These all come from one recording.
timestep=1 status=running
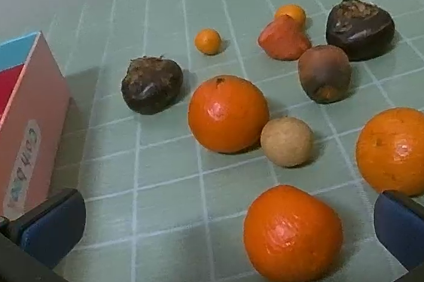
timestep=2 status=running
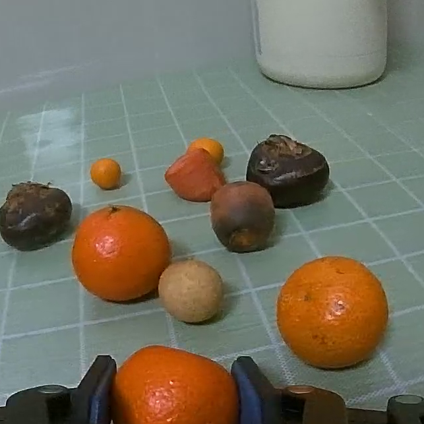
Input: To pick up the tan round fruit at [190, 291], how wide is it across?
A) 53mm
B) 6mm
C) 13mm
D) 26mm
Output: D
